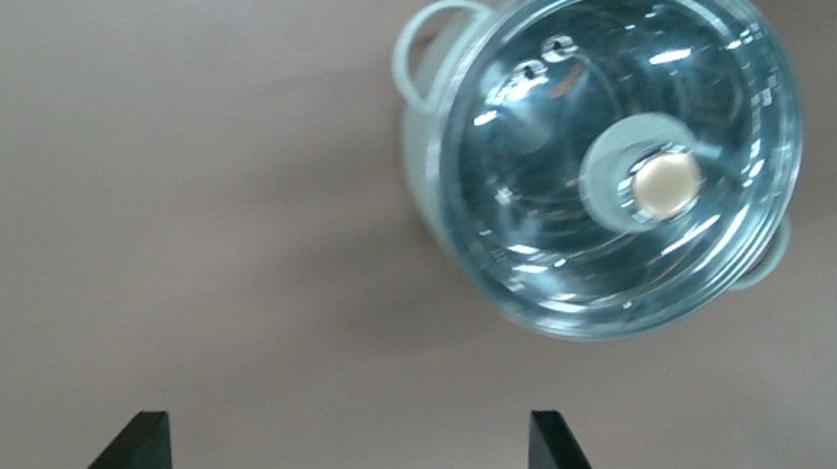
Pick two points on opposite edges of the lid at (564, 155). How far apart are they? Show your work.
Physical size ≈ 23.8 cm
Opposite edges: (437, 172), (800, 125)
Size in the image = √((800 − 437)² + (172 − 125)²) = 366 px
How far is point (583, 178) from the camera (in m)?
0.351
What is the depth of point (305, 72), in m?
0.484
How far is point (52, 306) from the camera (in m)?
0.508
